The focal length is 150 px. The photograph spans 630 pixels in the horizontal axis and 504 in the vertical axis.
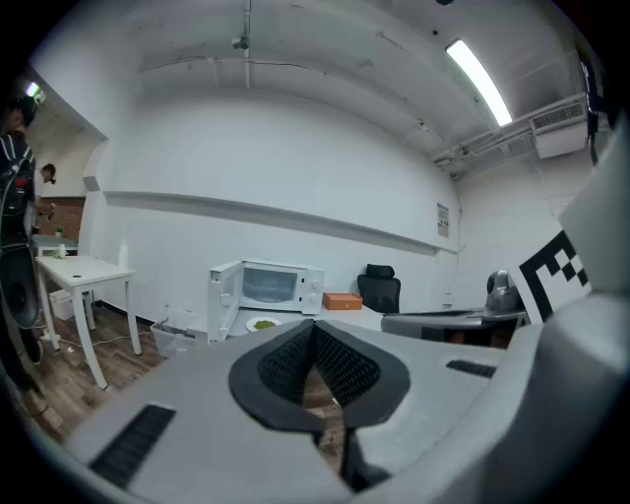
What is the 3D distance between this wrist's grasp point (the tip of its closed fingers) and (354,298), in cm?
95.8

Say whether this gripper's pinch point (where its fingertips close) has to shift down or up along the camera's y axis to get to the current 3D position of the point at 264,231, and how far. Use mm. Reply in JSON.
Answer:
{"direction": "up", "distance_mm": 244}

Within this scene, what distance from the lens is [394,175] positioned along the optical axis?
1.842 m

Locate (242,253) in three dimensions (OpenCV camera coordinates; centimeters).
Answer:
(-73.2, 3.4, 142.0)

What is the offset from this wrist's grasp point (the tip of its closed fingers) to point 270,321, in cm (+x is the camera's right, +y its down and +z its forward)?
(-21.2, 27.2, 51.6)

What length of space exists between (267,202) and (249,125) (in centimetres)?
96.6

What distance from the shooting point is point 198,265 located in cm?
128.4

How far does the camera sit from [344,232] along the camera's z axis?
5.715 ft

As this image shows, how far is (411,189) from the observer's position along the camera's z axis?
1.947 metres

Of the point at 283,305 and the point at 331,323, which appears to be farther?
the point at 283,305

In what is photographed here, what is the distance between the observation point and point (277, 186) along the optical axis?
1.389 m

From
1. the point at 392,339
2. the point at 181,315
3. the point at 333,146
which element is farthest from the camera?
the point at 333,146

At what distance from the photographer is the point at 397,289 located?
61.35 inches

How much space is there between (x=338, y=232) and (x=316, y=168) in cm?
76.4

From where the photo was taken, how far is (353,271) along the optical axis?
1.771 meters

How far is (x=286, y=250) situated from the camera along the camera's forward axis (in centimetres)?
155.1

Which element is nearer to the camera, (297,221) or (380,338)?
(380,338)

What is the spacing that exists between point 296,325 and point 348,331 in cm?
3.7

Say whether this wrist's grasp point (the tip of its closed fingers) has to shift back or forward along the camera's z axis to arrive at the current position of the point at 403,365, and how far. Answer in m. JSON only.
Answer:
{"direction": "back", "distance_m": 0.061}

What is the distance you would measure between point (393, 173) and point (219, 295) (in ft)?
7.745

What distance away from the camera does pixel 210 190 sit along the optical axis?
120.3 centimetres

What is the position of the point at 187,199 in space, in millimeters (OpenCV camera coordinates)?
(-1312, -525, 1214)

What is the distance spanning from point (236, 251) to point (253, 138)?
122.6cm

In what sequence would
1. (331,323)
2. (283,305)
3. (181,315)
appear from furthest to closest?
(181,315), (283,305), (331,323)

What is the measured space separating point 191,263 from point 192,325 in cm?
112.9

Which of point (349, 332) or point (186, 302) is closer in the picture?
point (349, 332)

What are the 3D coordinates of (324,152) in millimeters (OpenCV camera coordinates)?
(110, -1136, 1536)
